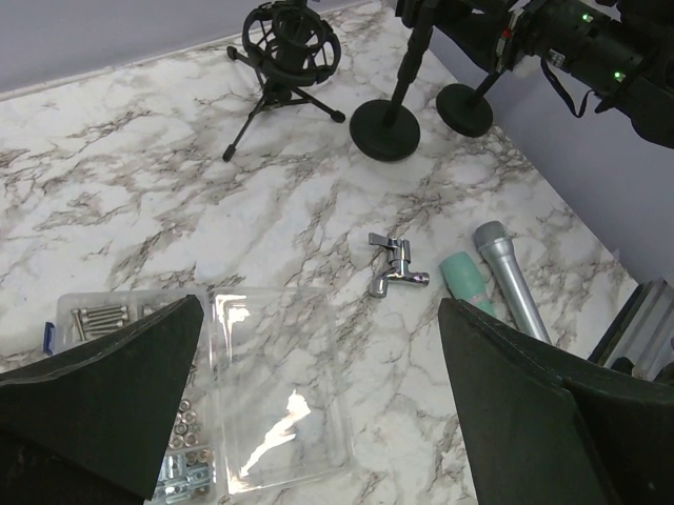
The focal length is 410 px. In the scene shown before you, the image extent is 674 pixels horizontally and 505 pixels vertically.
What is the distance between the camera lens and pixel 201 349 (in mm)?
431

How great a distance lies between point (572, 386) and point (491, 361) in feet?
0.098

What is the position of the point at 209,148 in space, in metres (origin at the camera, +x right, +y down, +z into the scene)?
(-0.170, -0.141, 0.533)

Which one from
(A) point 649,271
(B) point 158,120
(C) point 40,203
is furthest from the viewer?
(A) point 649,271

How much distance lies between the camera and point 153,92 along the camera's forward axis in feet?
1.774

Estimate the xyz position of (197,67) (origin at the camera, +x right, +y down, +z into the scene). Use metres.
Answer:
(-0.202, -0.269, 0.580)

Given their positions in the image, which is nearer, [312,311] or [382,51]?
[312,311]

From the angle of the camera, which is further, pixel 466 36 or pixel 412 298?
pixel 412 298

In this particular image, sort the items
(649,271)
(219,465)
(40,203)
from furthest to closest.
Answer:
(649,271)
(40,203)
(219,465)

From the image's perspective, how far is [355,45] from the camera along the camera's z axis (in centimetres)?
71.1

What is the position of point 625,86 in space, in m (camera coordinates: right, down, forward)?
(0.262, -0.157, 0.374)

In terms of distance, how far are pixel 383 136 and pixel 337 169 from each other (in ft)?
0.314

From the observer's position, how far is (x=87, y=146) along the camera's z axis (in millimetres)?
481

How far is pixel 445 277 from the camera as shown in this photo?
558 mm

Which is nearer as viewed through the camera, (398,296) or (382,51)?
(398,296)

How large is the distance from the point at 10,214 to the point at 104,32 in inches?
9.85

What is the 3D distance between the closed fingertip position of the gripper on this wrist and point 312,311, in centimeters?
34.6

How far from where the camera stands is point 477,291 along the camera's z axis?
1.757ft

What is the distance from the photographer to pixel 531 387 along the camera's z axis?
0.259 feet

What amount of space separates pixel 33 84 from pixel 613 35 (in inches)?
25.05

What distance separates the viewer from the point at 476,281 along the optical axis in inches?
21.21

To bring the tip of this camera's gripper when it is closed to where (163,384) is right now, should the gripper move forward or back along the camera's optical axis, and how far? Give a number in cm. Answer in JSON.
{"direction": "back", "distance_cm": 3.1}

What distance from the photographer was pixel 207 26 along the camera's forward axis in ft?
1.949

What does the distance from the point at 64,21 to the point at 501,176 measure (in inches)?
25.48

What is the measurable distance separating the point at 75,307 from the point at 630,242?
2.769 feet

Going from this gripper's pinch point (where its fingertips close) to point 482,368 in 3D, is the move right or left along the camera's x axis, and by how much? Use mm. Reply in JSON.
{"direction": "right", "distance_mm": 43}

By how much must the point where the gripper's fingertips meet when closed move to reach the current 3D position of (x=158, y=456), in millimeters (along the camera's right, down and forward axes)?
(-44, 37, -35)
